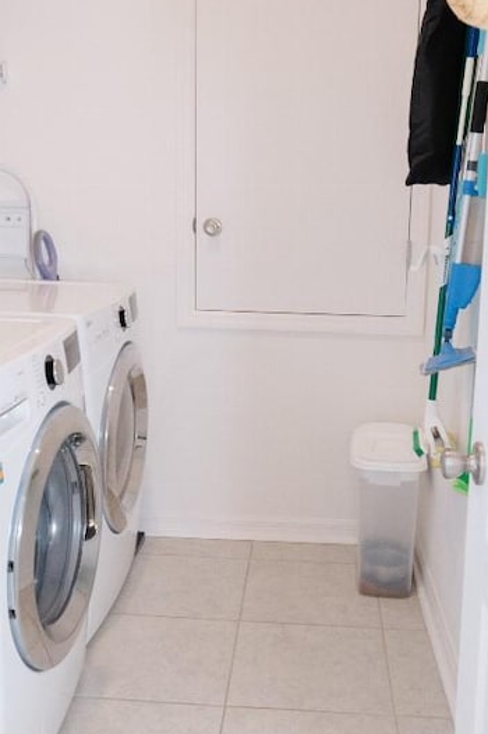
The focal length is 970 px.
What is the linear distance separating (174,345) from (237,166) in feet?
2.06

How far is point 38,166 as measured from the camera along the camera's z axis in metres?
3.22

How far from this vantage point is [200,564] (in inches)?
126

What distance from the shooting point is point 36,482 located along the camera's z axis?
5.99ft

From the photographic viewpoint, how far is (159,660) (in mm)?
2572

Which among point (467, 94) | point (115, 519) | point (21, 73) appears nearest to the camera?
point (467, 94)

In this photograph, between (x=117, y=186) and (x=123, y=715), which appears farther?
(x=117, y=186)

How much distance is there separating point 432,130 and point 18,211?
5.05 ft

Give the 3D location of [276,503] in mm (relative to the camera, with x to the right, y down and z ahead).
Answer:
(115, 480, 3418)

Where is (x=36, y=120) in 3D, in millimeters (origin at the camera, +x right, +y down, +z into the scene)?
(-675, -800, 3192)

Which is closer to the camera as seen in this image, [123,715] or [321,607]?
[123,715]

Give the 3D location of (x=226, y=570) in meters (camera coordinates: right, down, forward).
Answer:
(-0.06, 0.67, 3.16)

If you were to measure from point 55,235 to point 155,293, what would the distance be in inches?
15.2

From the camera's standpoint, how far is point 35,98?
10.4 feet

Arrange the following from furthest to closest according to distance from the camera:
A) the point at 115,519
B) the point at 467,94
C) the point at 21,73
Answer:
1. the point at 21,73
2. the point at 115,519
3. the point at 467,94

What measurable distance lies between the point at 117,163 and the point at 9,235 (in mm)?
429

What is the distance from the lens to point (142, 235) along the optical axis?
324cm

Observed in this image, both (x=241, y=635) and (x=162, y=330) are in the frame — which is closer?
(x=241, y=635)

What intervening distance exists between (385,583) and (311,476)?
1.76ft

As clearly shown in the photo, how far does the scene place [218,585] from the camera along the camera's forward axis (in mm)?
3049

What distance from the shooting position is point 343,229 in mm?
3200

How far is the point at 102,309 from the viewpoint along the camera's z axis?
259 centimetres

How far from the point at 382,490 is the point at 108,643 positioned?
36.4 inches
